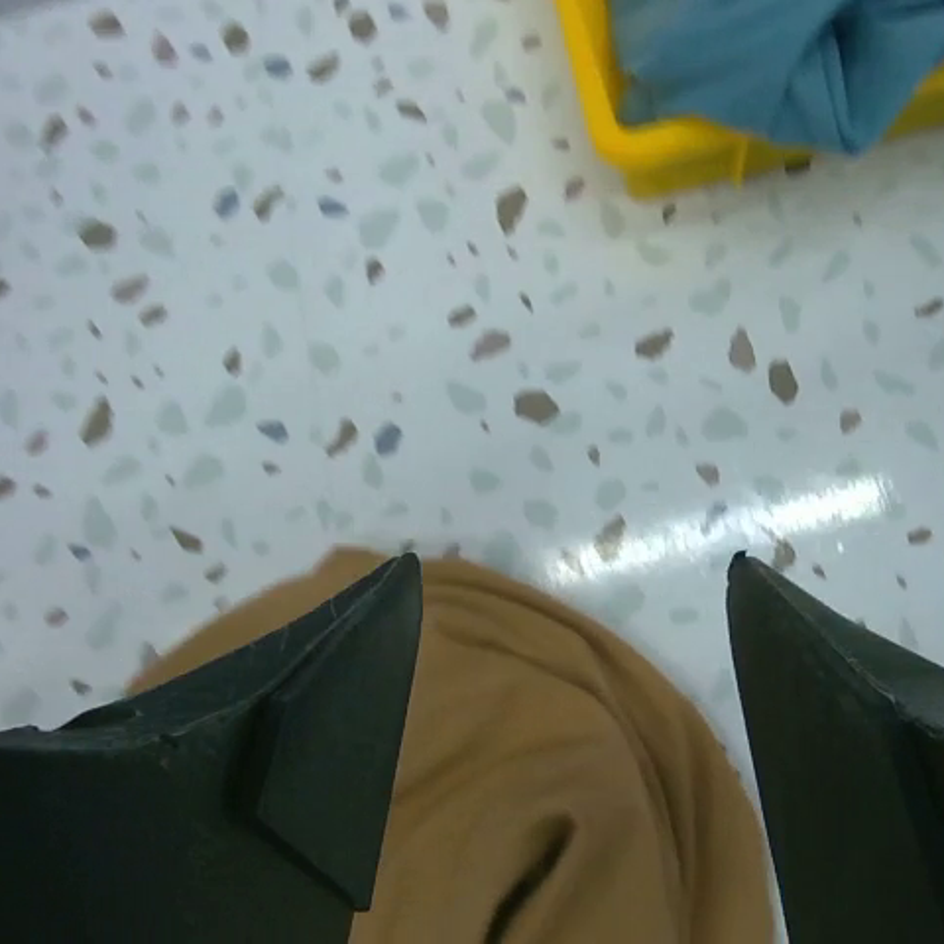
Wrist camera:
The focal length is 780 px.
> Would the gripper have to move left or right to meet the yellow tray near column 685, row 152?
I'm going with right.
> Current distance from fingertips to the tan cloth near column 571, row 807?
The gap is 138 mm.
> Tool tip moves 95 mm along its heading. Still short of the yellow tray afterwards? True or false?
True
